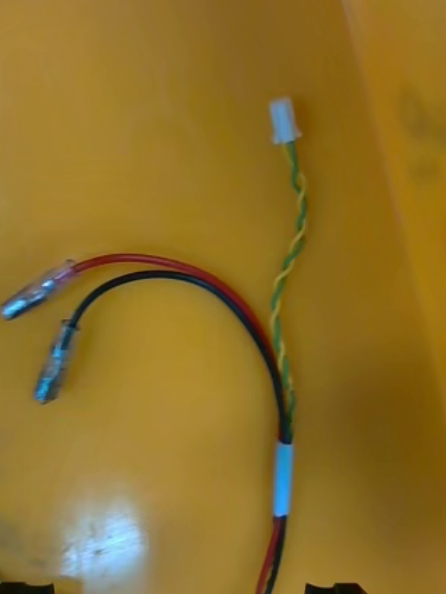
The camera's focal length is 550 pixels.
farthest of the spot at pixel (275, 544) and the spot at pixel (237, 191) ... the spot at pixel (275, 544)
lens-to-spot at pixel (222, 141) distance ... 12.6 centimeters
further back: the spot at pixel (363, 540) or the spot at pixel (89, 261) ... the spot at pixel (363, 540)
